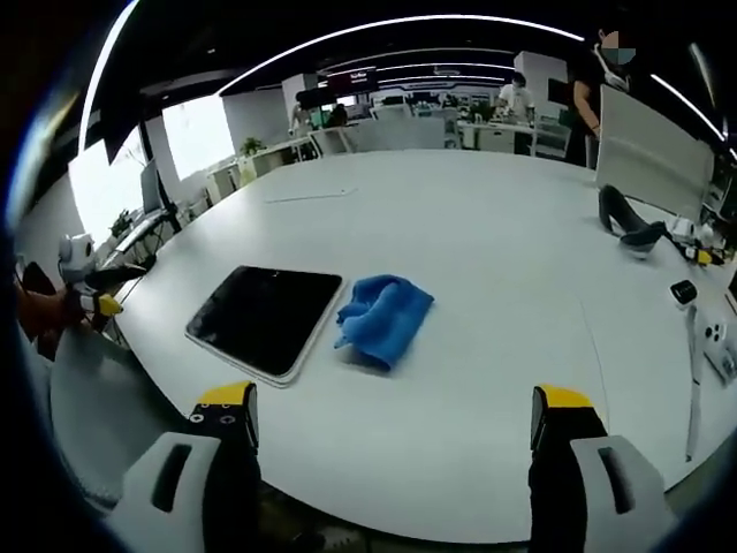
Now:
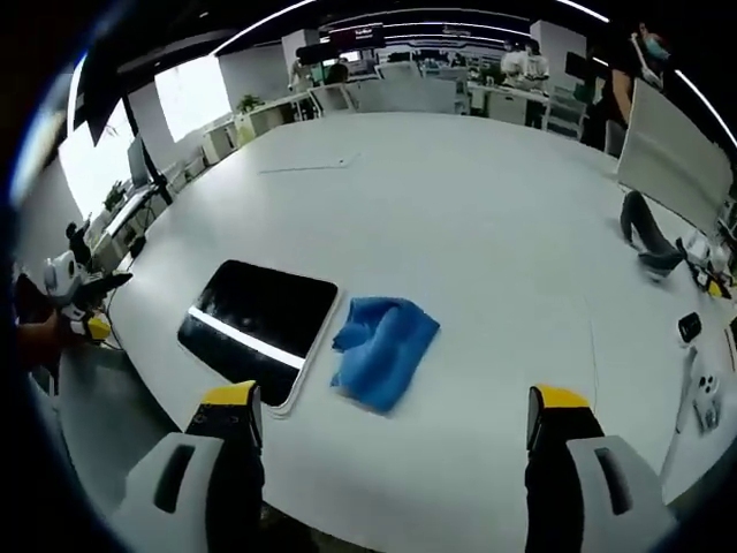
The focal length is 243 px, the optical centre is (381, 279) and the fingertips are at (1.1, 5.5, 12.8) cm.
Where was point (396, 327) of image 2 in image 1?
[394, 296]
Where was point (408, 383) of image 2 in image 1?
[407, 345]
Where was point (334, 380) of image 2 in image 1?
[337, 344]
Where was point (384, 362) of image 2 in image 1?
[384, 324]
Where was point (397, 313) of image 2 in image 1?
[396, 287]
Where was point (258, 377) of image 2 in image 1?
[262, 355]
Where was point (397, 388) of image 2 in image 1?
[398, 348]
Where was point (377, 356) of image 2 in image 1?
[377, 318]
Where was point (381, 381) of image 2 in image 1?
[382, 340]
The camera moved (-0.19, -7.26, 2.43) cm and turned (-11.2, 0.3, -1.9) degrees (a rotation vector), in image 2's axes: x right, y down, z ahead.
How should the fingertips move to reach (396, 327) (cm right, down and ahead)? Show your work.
Match in image 1: (394, 296)
Lens distortion: small
With the camera's turn undone = (394, 296) rotated by (11.2, -0.3, 1.9) degrees = (393, 249)
Shift in y = 249 - 327 = -78 px
Pixels from centre = 249 - 279 = -30 px
Depth = (focal length · move down - pixels from centre · move ahead) / shift = (243 · (-7.26) - (-30) · 2.43) / (-78) = (-1764.18 - (-72.9)) / (-78) = -1691.28 / (-78) = 21.7 cm
Right of the camera = (x - centre x) · depth / focal length = (396 - 381) · 21.7 / 243 = 1.3 cm
Down from the camera = (y - centre y) · depth / focal length = (327 - 279) · 21.7 / 243 = 4.3 cm
Offset = (right, down, depth) - fingertips = (1.3, 4.3, 21.7) - (1.1, 5.5, 12.8) = (0.2, -1.2, 8.9) cm
Between the fingers? no
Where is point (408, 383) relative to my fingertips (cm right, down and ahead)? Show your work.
Match in image 1: (407, 345)
Lens distortion: small
With the camera's turn undone = (407, 345) rotated by (11.2, -0.3, 1.9) degrees = (404, 297)
Shift in y = 297 - 383 = -86 px
Pixels from centre = 297 - 279 = 18 px
Depth = (focal length · move down - pixels from centre · move ahead) / shift = (243 · (-7.26) - 18 · 2.43) / (-86) = (-1764.18 - 43.74) / (-86) = -1807.92 / (-86) = 21.0 cm
Right of the camera ≈ 2.4 cm
Down from the camera ≈ 9.6 cm
Offset = (right, down, depth) - fingertips = (2.4, 9.6, 21.0) - (1.1, 5.5, 12.8) = (1.3, 4.1, 8.2) cm
Between the fingers? no
